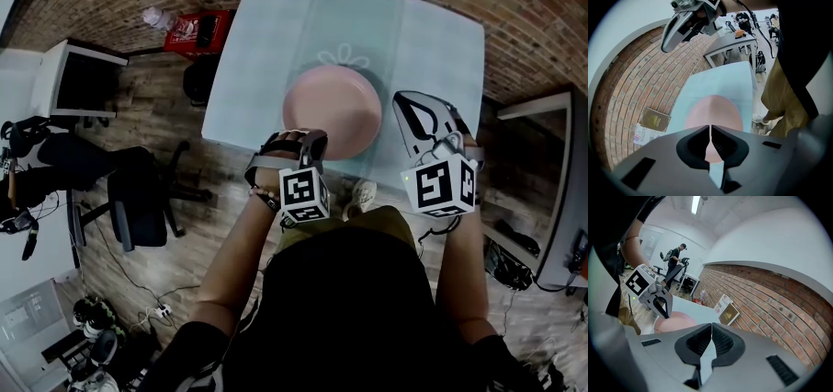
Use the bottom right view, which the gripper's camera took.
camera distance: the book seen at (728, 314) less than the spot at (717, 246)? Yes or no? Yes.
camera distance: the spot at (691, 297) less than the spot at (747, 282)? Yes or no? No.
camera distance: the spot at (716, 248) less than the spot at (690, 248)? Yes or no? Yes.
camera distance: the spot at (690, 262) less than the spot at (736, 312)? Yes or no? No.
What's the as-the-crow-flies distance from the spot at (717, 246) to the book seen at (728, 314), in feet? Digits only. 8
